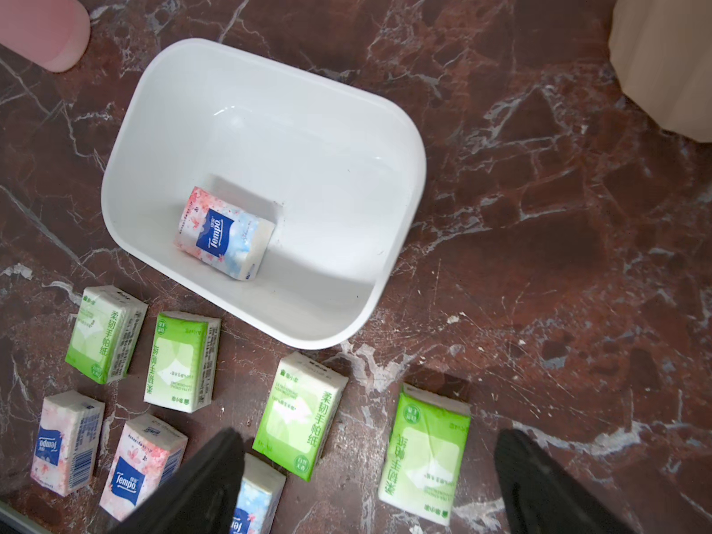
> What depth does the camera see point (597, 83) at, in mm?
220
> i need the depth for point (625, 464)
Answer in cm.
20.1
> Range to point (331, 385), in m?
0.231
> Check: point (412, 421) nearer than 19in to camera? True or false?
true
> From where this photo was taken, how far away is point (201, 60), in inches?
9.5
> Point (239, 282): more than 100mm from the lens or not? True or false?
true
